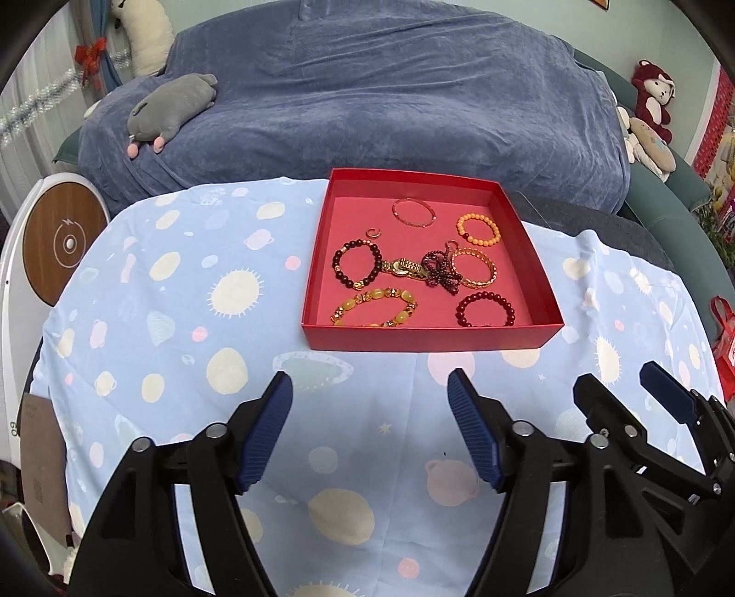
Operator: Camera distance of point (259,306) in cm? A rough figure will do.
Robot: 28
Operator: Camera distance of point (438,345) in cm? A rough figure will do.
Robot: 24
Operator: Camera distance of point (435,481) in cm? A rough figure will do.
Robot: 19
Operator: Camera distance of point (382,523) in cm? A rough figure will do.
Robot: 17
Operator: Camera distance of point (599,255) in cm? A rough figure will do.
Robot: 34
